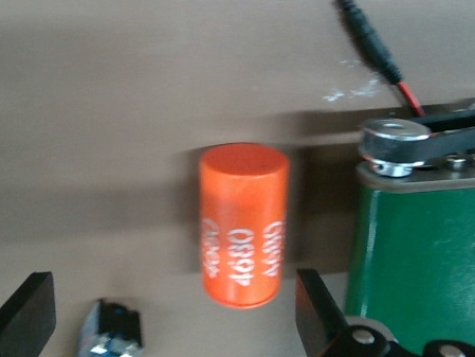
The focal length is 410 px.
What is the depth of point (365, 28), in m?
0.22
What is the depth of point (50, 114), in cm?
21.6
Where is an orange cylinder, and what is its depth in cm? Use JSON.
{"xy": [243, 175], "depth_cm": 20.0}
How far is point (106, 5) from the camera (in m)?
0.20
